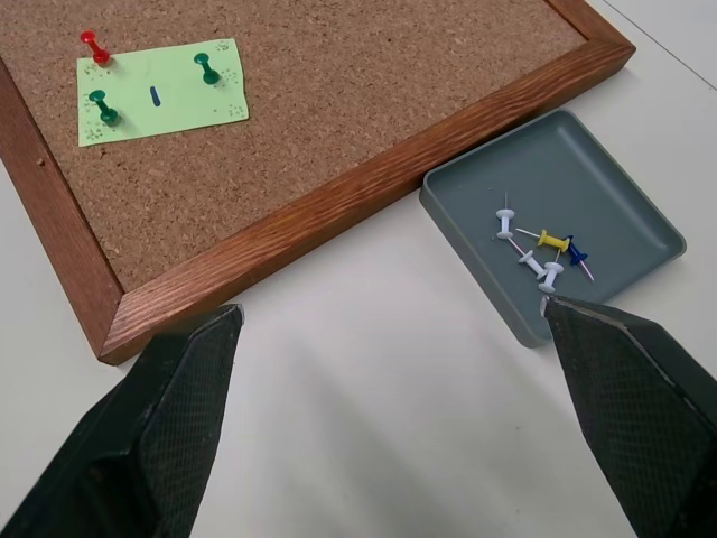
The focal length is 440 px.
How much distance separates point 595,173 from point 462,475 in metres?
0.161

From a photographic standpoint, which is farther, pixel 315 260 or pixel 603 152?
pixel 603 152

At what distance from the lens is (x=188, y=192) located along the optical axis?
193 mm

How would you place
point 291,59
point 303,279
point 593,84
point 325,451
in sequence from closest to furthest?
point 325,451 → point 303,279 → point 291,59 → point 593,84

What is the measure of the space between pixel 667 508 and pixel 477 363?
0.418 ft

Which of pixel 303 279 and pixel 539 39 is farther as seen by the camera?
pixel 539 39

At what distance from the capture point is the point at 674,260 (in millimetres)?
215

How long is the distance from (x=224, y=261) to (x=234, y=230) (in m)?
0.015

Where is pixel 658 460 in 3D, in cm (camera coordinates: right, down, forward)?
(4.6, 2.9, 6.6)

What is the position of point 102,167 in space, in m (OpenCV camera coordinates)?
(-0.110, -0.045, 0.192)

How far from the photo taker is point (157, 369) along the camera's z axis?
0.067 m

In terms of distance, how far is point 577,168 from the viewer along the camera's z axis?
0.224 meters

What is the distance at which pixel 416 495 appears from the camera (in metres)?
0.171

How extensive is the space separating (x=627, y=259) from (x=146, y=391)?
219 mm

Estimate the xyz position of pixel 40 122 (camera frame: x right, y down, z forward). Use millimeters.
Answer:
(-141, -66, 197)

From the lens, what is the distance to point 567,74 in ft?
0.758

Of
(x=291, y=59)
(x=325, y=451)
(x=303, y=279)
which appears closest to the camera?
(x=325, y=451)

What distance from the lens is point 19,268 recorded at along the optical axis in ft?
0.607

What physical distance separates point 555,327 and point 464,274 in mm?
107

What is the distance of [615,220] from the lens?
217 mm

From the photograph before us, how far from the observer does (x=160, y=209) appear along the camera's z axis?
189mm

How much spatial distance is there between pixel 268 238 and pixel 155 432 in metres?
0.131
